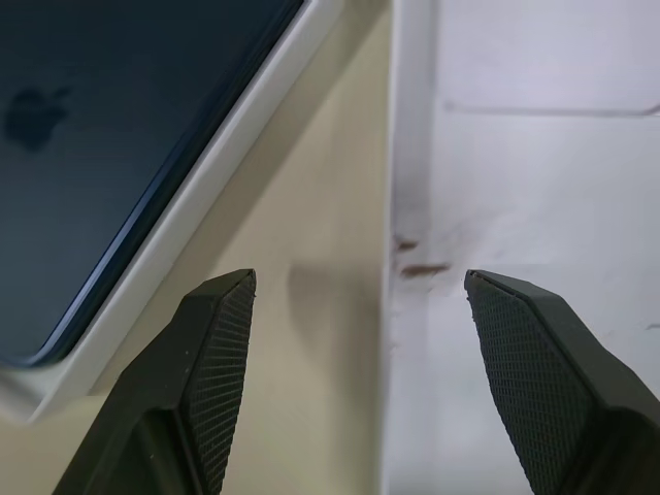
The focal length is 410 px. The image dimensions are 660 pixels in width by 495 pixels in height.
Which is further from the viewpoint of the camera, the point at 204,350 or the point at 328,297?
the point at 328,297

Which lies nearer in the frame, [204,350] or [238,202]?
[204,350]

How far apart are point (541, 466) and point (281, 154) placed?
0.10 metres

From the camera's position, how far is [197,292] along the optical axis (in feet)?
0.27

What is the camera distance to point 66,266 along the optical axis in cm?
10.5

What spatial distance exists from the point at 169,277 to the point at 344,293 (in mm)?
50

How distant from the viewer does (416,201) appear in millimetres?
115

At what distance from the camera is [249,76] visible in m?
0.12

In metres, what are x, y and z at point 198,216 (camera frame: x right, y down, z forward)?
(-0.037, -0.009, 0.118)

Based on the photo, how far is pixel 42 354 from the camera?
10.4cm

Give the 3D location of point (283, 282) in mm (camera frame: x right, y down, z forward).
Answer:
(-12, 10, 118)

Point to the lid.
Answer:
[536,156]

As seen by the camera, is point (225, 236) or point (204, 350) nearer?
point (204, 350)

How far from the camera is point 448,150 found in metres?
0.12

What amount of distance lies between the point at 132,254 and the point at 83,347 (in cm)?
2.7

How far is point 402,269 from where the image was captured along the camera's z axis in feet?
0.37

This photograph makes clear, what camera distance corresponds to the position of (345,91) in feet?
0.39

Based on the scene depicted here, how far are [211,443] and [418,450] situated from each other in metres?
0.06
